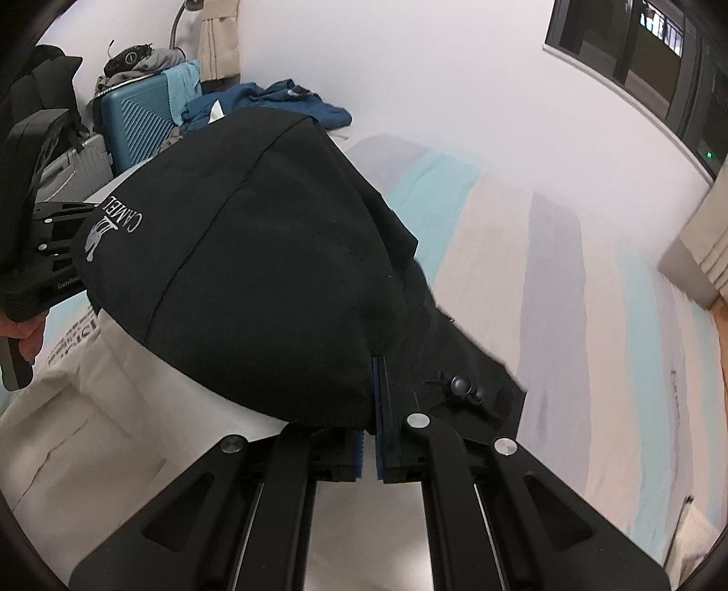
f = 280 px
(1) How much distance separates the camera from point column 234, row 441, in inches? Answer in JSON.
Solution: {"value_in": 2.5}
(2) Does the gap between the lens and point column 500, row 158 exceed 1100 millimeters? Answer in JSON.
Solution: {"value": false}
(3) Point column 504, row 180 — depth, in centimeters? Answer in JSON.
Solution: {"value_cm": 62.6}
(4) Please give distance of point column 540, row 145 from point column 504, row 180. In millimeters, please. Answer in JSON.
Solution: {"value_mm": 156}
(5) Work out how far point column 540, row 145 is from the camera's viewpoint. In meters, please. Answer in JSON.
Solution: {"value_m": 0.561}
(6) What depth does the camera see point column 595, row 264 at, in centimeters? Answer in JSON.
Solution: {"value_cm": 48.8}
